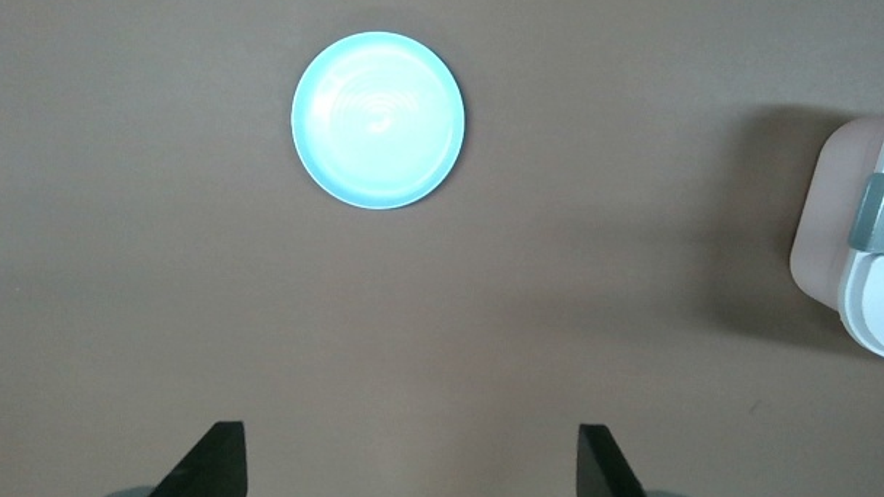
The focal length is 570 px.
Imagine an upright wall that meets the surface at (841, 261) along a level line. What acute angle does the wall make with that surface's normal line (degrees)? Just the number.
73
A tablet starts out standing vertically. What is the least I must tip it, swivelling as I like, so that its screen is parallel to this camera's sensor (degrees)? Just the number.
79
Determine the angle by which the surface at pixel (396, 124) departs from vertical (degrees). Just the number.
89
